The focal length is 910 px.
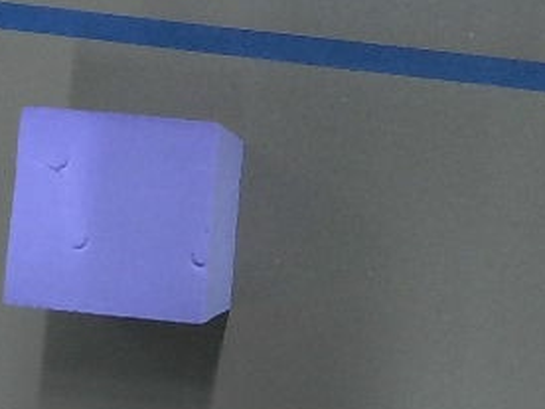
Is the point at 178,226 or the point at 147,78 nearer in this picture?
the point at 178,226

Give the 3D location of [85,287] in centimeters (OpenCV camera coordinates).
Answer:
(-5.6, 2.5, 27.4)

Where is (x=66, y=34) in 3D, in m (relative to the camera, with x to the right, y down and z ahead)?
(-0.078, -0.064, 0.344)

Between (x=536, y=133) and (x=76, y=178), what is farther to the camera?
(x=536, y=133)

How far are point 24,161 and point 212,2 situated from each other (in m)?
0.10

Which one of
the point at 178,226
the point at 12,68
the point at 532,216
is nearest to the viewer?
the point at 178,226

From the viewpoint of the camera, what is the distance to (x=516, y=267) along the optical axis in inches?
12.74

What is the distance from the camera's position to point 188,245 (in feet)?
0.89

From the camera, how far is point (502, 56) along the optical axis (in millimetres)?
328

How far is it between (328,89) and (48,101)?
0.346 ft

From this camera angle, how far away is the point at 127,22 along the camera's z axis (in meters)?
0.34

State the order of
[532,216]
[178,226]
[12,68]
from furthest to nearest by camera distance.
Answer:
[12,68] → [532,216] → [178,226]

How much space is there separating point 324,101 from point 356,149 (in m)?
0.02

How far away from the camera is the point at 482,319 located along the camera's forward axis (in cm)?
32.4

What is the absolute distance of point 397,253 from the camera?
0.33 metres

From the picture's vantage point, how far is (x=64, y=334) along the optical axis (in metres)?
0.34

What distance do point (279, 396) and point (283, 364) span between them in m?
0.01

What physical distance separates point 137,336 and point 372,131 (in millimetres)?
114

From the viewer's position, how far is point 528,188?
32.5 centimetres

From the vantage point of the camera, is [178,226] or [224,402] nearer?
[178,226]

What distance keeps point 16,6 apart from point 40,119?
3.49 inches

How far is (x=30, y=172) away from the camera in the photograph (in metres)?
0.28

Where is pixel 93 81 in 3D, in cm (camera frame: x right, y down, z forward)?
(-6.7, -4.6, 34.2)
